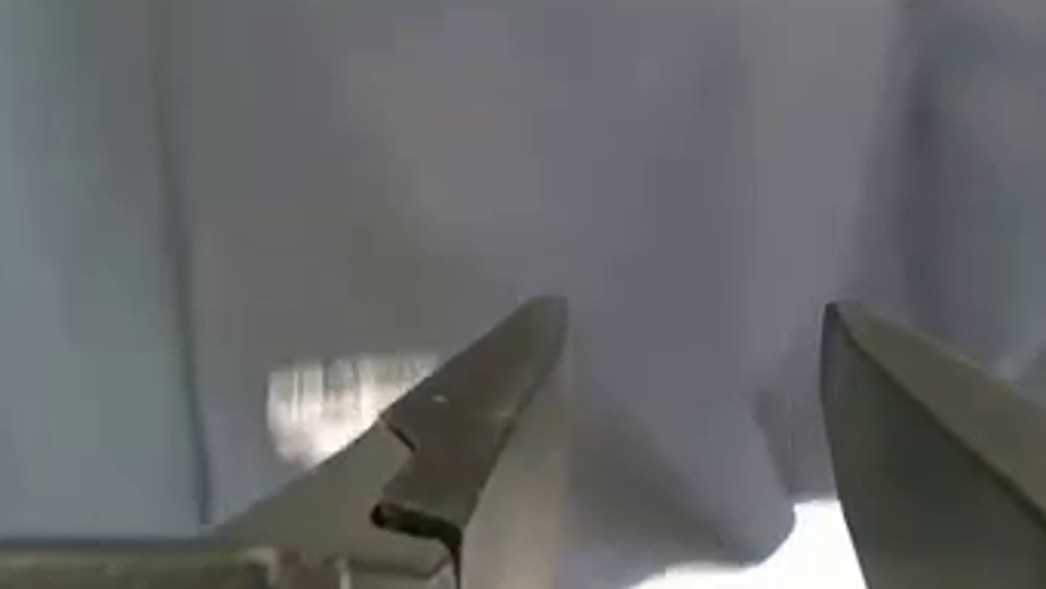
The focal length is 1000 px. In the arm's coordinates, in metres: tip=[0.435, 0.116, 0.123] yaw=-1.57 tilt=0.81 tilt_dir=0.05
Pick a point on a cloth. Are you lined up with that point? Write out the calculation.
Cloth: at (529, 16)
Spot straight below the gripper: (675, 468)
Gap right in the image ~ -0.027 m
Gap up in the image ~ 0.083 m
Image right, in the arm's axes = (cos(yaw), sin(yaw)) = (cos(-1.57), sin(-1.57)) = (0.001, -1.000)
Image up, in the arm's axes = (-sin(yaw), cos(yaw)) = (1.000, 0.001)
Move = gap right * image right + gap up * image up = -0.027 * (0.001, -1.000) + 0.083 * (1.000, 0.001) = (0.083, 0.027) m
Goal = tip + move = (0.435, 0.116) + (0.083, 0.027) = (0.518, 0.143) m
Distance to move = sqrt(0.083**2 + 0.027**2) = 0.087 m
Lined up (within 0.02 m)? 0.087 >= 0.02, so no
